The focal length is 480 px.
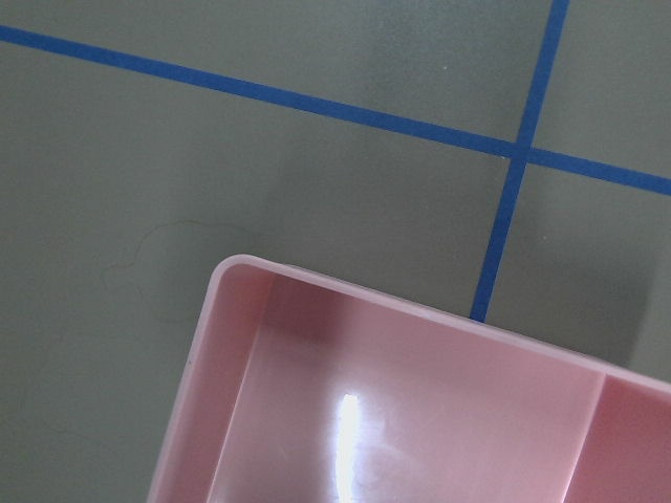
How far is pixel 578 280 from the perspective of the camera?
0.31 m

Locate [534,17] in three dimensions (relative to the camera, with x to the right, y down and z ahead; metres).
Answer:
(0.124, -0.146, 0.304)

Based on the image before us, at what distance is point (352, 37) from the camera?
312 mm

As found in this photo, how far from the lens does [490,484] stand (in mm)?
313

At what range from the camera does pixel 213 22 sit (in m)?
0.32

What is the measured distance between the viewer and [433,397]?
1.031 ft

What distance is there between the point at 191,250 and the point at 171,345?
0.07 meters

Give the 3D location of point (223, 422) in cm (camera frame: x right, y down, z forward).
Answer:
(-7.2, 11.1, 31.0)

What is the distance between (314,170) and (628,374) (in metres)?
0.21

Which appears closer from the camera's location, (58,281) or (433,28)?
(433,28)

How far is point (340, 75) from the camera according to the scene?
0.31 meters

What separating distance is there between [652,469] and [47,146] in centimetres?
41.2

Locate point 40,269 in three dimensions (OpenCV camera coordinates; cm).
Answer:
(-20.4, 1.4, 33.3)

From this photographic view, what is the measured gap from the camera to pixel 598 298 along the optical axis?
12.11 inches

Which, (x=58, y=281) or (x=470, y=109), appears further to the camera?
(x=58, y=281)

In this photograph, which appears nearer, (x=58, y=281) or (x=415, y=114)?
(x=415, y=114)

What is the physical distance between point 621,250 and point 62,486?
40.9 centimetres

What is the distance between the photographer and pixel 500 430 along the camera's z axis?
1.022 feet

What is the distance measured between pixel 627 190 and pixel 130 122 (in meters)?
0.33

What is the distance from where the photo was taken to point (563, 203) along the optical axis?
0.31m

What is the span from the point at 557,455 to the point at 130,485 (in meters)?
0.29
